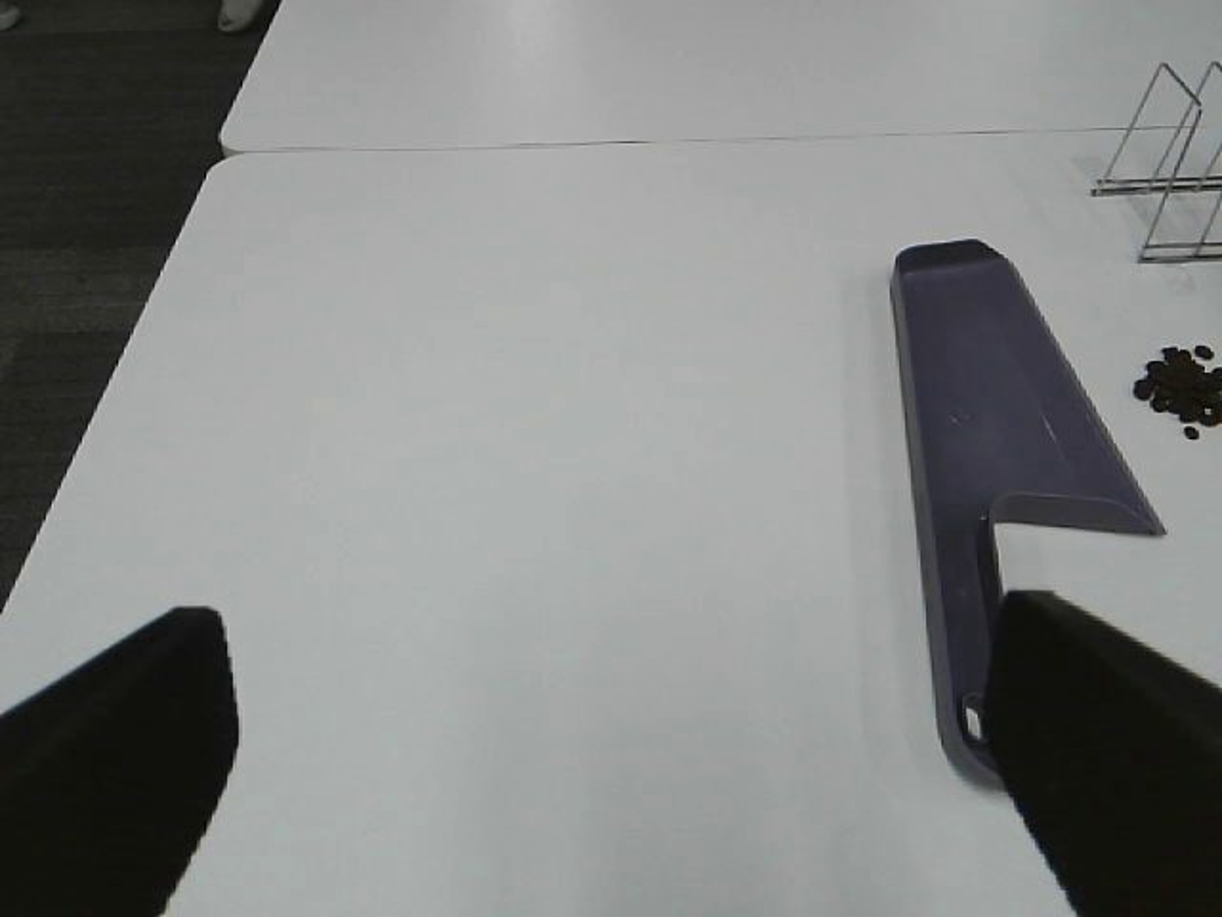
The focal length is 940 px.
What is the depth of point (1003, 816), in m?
0.369
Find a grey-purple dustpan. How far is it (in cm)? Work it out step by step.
Location: (993, 423)
Endpoints: (916, 519), (1142, 494)
Span in pixels = sqrt((1142 - 916)^2 + (519 - 494)^2) = 227 px
Physical span ≈ 11.6 cm
Distance from the camera = focal length * physical span / span in pixels = 940 * 11.6 / 227 = 48.0 cm
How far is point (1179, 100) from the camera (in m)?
0.707
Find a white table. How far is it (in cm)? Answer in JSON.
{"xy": [537, 423], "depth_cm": 50.0}
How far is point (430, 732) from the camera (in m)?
0.390
